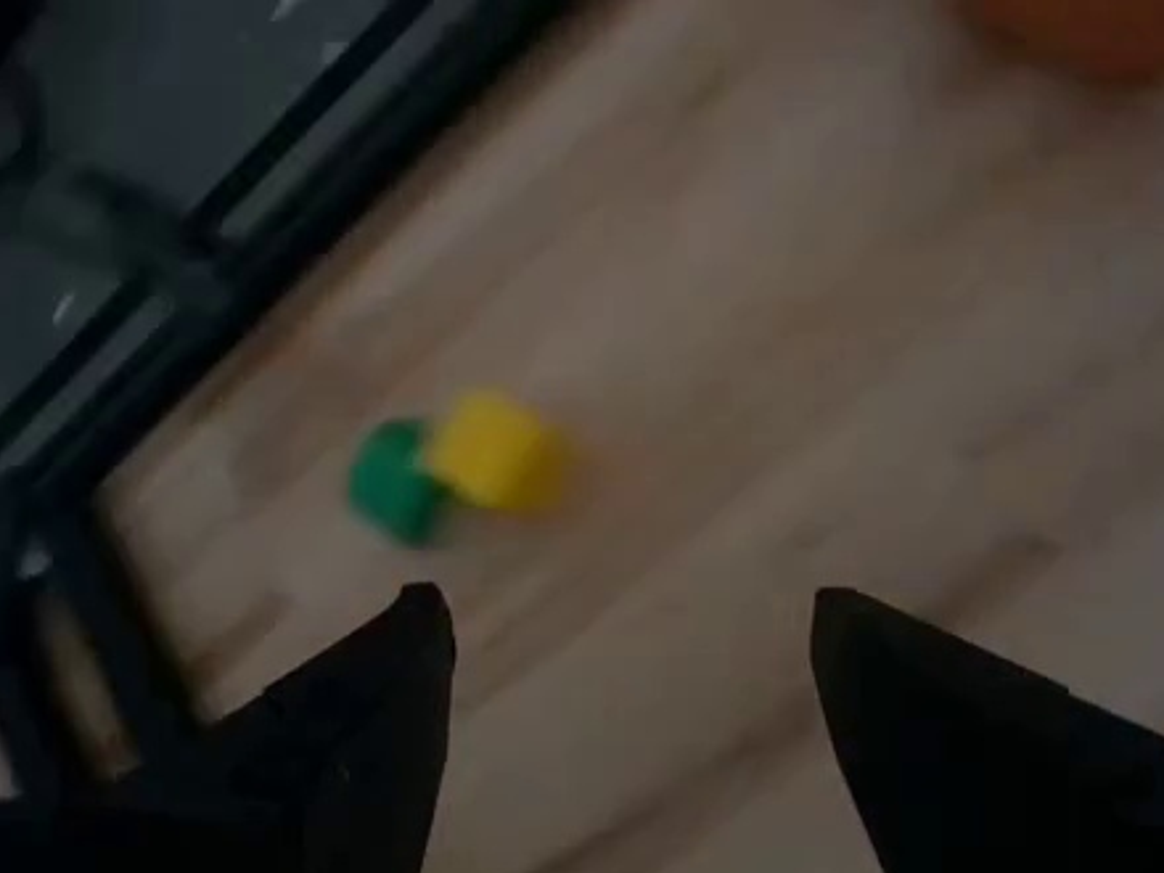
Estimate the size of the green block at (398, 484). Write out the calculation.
Actual span ≈ 3.8 cm
Edges: (384, 528), (419, 422)
Span in the image = √((419 - 384)² + (528 - 422)²) = 112 px
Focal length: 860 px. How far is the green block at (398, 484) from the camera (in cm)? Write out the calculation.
Distance from the camera = focal length · actual span / span in the image = 860 · 3.8 / 112 = 29.2 cm
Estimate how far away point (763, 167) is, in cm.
27.2
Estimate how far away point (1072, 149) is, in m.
0.24
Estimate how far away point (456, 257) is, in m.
0.31
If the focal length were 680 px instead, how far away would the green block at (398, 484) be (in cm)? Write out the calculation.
Distance from the camera = focal length · actual span / span in the image = 680 · 3.8 / 112 = 23.1 cm
